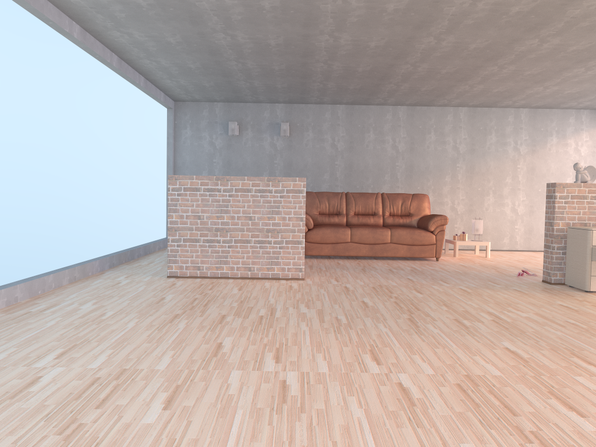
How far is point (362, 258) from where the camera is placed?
741cm

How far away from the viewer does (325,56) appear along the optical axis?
233 inches

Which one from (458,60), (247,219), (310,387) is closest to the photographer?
(310,387)

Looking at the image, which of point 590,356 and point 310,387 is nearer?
point 310,387

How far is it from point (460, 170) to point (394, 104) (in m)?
1.62

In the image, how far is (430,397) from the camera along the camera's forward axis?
2208 millimetres

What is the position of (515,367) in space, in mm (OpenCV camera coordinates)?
(1110, 734, 2629)

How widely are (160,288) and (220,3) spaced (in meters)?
2.54

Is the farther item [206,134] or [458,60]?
[206,134]

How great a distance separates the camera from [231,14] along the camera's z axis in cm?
461

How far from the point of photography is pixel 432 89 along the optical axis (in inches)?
297

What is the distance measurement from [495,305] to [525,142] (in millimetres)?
5618

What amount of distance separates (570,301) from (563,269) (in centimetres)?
101

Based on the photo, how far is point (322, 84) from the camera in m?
7.34

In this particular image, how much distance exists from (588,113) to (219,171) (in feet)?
21.1

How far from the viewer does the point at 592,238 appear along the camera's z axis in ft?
16.0

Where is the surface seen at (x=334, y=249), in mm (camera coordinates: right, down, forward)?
(510, 371, 7235)

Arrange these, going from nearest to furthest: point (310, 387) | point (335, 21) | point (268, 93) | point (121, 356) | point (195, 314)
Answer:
point (310, 387), point (121, 356), point (195, 314), point (335, 21), point (268, 93)

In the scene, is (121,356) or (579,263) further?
(579,263)

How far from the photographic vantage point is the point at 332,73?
666 centimetres

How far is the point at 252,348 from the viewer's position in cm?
288

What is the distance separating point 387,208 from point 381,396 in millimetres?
5869

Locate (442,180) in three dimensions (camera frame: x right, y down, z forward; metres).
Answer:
(2.50, -0.74, 8.94)
